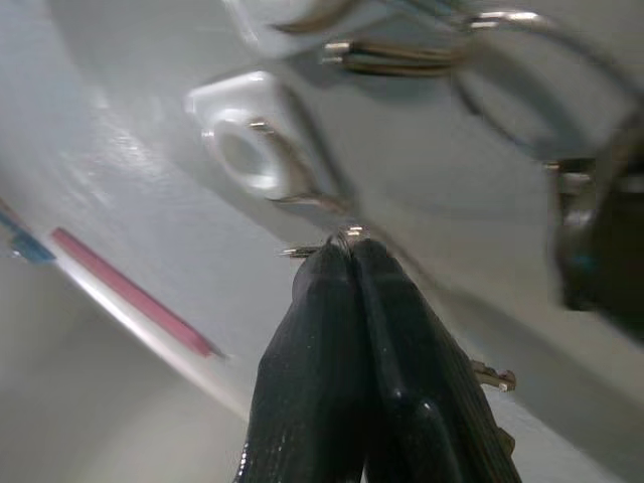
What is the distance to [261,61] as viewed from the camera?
97 millimetres

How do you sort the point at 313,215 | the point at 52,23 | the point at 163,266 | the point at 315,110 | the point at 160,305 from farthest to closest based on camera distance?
the point at 160,305
the point at 163,266
the point at 52,23
the point at 313,215
the point at 315,110

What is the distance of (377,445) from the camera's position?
60 mm

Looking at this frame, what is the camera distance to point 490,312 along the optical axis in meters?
0.110

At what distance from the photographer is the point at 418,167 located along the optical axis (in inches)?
3.49

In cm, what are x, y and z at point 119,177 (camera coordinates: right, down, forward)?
(-12.5, -3.7, 25.4)

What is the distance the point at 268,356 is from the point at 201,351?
0.511 meters

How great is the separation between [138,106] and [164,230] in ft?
0.408

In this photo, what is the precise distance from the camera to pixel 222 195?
17.3 centimetres

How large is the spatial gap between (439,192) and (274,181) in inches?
2.06

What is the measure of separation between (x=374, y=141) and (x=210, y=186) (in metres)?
0.102

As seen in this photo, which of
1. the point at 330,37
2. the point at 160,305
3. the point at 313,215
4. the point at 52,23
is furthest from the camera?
the point at 160,305

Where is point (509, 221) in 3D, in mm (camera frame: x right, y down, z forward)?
(38, -3, 81)

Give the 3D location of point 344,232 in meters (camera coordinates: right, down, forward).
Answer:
(0.008, -0.001, 0.129)

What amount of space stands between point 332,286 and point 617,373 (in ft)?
0.242

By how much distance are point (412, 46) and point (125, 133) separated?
17.5 cm

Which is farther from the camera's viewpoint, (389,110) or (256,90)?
(256,90)

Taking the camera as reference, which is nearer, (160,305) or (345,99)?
(345,99)

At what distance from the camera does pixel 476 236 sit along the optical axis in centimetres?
9.2

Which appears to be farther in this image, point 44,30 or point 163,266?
point 163,266

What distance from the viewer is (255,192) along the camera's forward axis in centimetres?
13.3

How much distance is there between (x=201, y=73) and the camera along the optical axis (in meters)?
0.118

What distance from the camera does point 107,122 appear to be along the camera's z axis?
204mm
